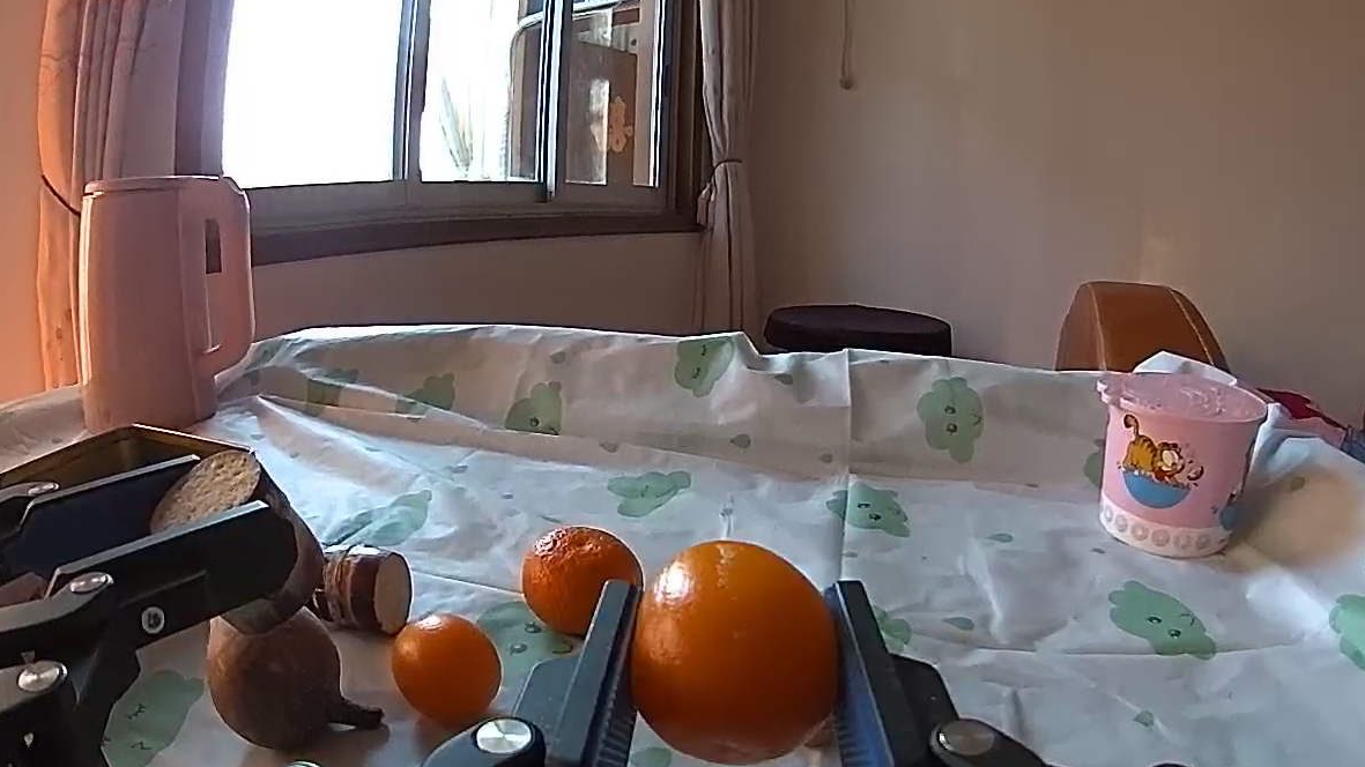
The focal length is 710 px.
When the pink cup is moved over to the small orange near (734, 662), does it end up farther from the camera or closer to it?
Closer
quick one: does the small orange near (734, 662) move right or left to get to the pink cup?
Right
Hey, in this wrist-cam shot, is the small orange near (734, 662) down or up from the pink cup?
Down
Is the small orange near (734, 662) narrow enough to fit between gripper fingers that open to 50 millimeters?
Yes
